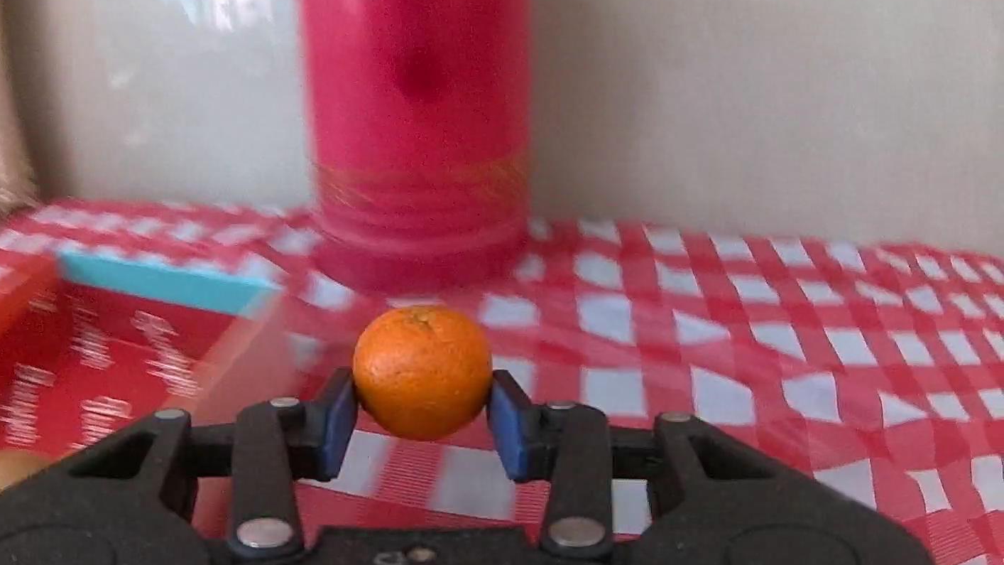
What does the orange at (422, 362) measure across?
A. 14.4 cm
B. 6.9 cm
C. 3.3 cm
C.
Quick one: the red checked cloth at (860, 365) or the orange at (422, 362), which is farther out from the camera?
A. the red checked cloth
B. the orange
A.
